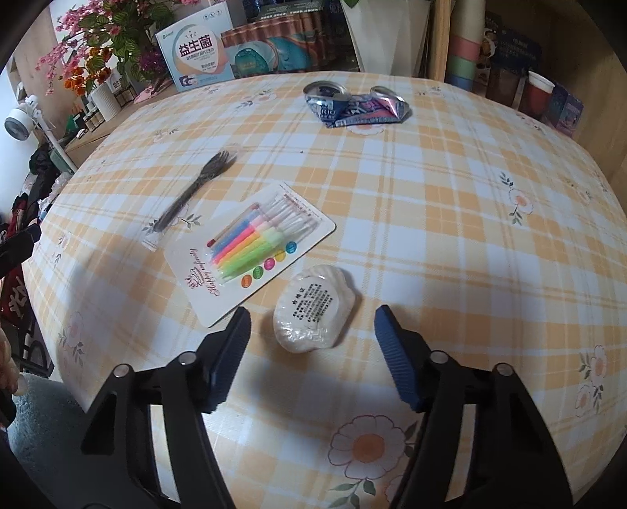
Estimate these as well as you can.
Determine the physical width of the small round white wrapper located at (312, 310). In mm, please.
Approximately 37 millimetres.
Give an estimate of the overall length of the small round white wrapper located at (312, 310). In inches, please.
Approximately 2.0 inches.
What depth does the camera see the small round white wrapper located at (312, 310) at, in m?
Approximately 0.121 metres.
